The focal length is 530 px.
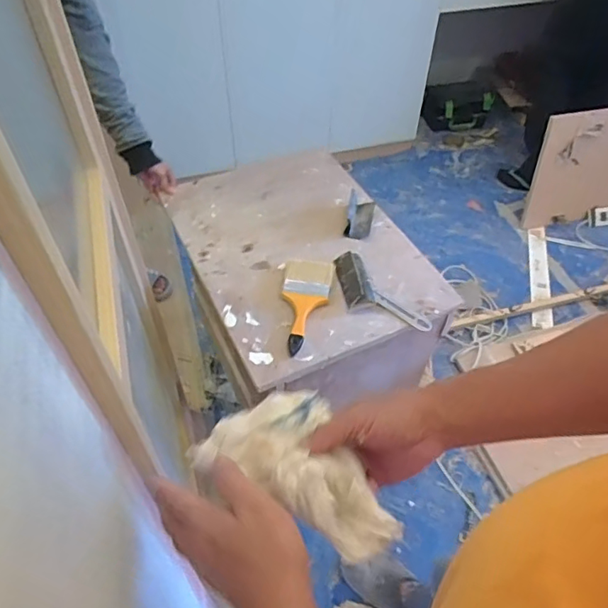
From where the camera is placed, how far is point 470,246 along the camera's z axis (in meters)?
2.00

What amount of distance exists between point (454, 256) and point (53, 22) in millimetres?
1567

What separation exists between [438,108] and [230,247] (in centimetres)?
172.1

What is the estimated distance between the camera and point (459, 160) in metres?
2.40

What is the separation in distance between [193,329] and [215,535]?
131.9cm

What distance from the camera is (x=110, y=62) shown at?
1.12 metres

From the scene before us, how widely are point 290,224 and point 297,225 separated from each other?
22mm

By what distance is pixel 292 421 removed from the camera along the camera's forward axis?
492 millimetres

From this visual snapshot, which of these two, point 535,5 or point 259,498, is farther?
point 535,5

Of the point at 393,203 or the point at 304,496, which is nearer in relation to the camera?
the point at 304,496

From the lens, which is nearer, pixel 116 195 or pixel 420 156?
pixel 116 195

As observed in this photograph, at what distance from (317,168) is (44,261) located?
1024 millimetres

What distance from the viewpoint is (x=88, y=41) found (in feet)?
3.56

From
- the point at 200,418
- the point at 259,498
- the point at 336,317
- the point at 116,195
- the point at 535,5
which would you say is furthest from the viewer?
the point at 535,5

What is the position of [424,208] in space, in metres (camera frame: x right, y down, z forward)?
(0.492, -0.390, 2.149)

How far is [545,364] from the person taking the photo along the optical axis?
15.97 inches

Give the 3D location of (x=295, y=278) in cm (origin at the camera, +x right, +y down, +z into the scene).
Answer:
(-1.7, -5.1, 103.0)

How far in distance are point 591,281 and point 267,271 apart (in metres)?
1.40

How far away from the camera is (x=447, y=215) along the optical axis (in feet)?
6.95

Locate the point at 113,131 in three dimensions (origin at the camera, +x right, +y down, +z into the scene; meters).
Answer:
(-0.426, -0.385, 1.172)

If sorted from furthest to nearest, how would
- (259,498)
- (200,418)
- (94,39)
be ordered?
1. (200,418)
2. (94,39)
3. (259,498)

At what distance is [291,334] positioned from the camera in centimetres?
93.7

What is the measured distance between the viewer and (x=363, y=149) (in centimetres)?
245.7
